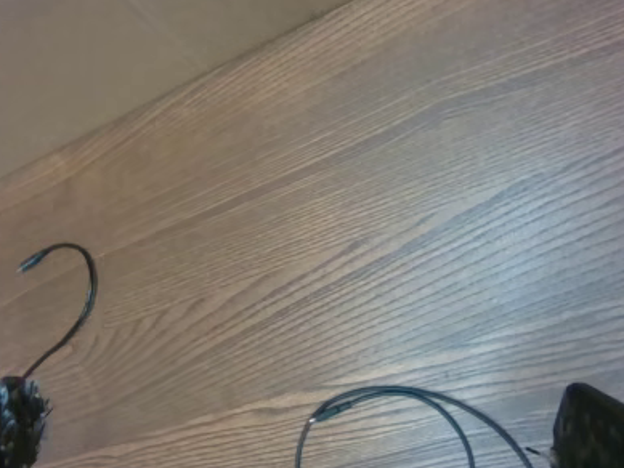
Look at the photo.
<question>Estimate the real-world distance between the surface at (438, 279) and the surface at (231, 121). [mm]</question>
<answer>about 289 mm</answer>
<question>So how far away from us is the surface at (231, 121) in this picture? [mm]</question>
<answer>about 588 mm</answer>
<question>depth of the surface at (230, 119)
[mm]</question>
<answer>about 589 mm</answer>
<question>Which of the two, the surface at (563, 101) or the surface at (84, 294), is further from the camera?</question>
<answer>the surface at (84, 294)</answer>
<question>Tell me the distance between the camera and the surface at (438, 279). [mm]</question>
<answer>about 478 mm</answer>
<question>Which is farther away in this picture, the surface at (81, 145) or the surface at (575, 273)?</question>
<answer>the surface at (81, 145)</answer>
